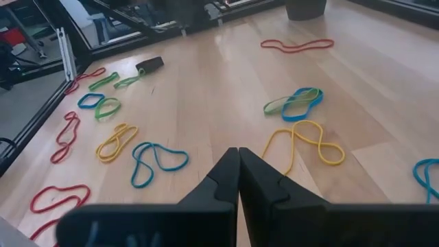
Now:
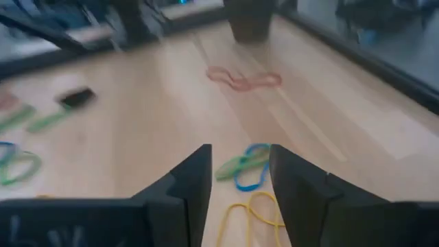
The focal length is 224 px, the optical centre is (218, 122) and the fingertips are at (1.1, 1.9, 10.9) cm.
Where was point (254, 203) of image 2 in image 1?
[299, 129]
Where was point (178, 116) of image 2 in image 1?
[232, 74]
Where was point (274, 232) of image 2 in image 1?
[316, 149]
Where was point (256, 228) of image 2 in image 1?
[300, 146]
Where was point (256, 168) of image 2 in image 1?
[303, 104]
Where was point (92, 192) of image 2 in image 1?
[160, 121]
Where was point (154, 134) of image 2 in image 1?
[211, 86]
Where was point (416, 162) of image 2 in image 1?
out of view
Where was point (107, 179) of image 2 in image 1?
[171, 114]
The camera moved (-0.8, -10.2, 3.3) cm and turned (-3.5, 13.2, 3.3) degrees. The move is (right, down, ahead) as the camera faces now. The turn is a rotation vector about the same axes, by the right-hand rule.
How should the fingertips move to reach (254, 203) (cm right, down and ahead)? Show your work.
In image 1: (299, 129)
Lens distortion: small
Without the rotation = (299, 129) rotated by (3.5, -13.2, -3.3) degrees = (244, 112)
Shift in y = 112 - 203 = -91 px
Pixels from centre = 112 - 122 = -10 px
Depth = (focal length · move down - pixels from centre · move ahead) / shift = (224 · (-10.2) - (-10) · 3.3) / (-91) = (-2284.8 - (-33)) / (-91) = -2251.8 / (-91) = 24.7 cm
Right of the camera = (x - centre x) · depth / focal length = (254 - 218) · 24.7 / 224 = 4.0 cm
Down from the camera = (y - centre y) · depth / focal length = (203 - 122) · 24.7 / 224 = 8.9 cm
Offset = (right, down, depth) - fingertips = (4.0, 8.9, 24.7) - (1.1, 1.9, 10.9) = (2.9, 7.0, 13.8) cm
Between the fingers? no
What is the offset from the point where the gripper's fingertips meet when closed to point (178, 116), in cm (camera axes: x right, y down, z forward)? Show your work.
In image 1: (232, 74)
Lens distortion: small
Without the rotation = (232, 74) rotated by (3.5, -13.2, -3.3) degrees = (177, 59)
Shift in y = 59 - 116 = -57 px
Pixels from centre = 59 - 122 = -63 px
Depth = (focal length · move down - pixels from centre · move ahead) / shift = (224 · (-10.2) - (-63) · 3.3) / (-57) = (-2284.8 - (-207.9)) / (-57) = -2076.9 / (-57) = 36.4 cm
Right of the camera = (x - centre x) · depth / focal length = (178 - 218) · 36.4 / 224 = -6.5 cm
Down from the camera = (y - centre y) · depth / focal length = (116 - 122) · 36.4 / 224 = -1.0 cm
Offset = (right, down, depth) - fingertips = (-6.5, -1.0, 36.4) - (1.1, 1.9, 10.9) = (-7.6, -2.9, 25.5) cm
Between the fingers? no
